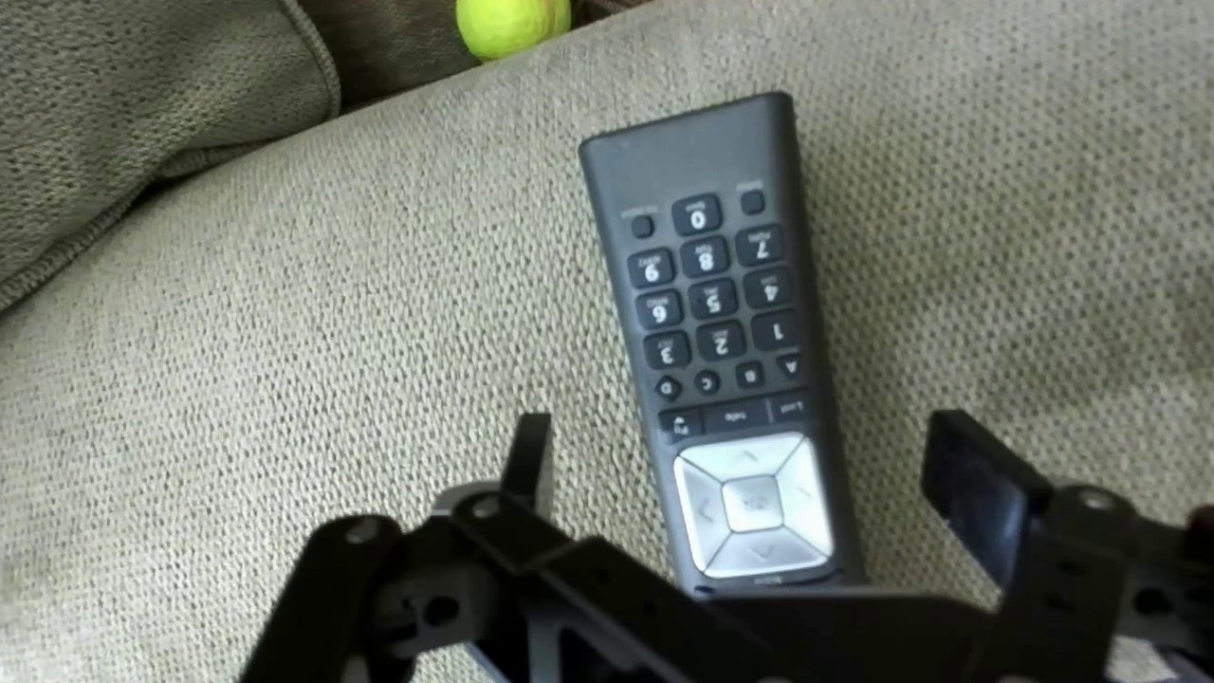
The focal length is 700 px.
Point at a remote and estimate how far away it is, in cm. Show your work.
Location: (712, 294)
Edges: (631, 366), (826, 336)
Size in the image = sqrt((826 - 631)^2 + (366 - 336)^2) = 197 px
Actual size: about 4.6 cm
Depth = focal length * actual size / size in the image = 700 * 4.6 / 197 = 16.3 cm
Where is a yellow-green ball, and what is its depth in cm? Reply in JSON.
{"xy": [513, 26], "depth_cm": 37.0}
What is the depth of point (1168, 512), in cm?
17.6
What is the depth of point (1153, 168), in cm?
16.5
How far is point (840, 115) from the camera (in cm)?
18.9
